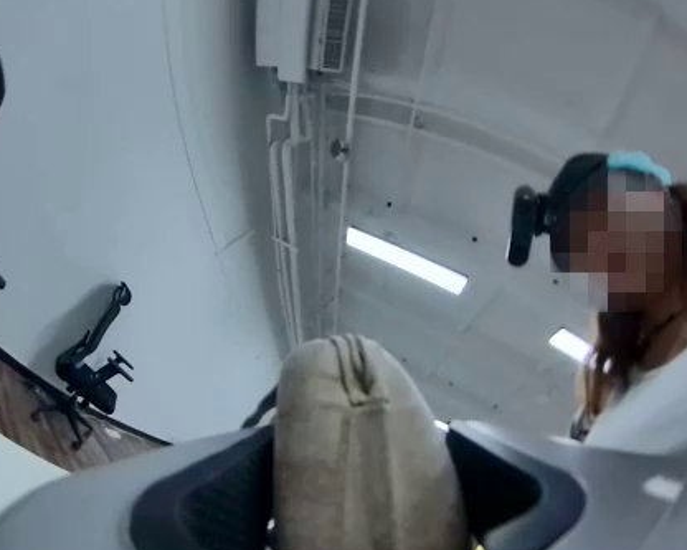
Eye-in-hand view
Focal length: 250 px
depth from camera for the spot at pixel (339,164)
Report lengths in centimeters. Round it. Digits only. 267
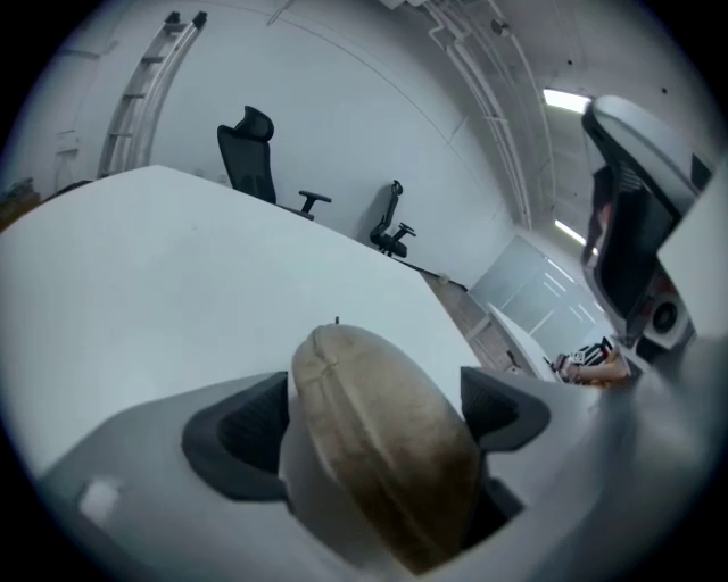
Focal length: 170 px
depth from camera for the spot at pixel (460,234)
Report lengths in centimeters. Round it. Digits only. 305
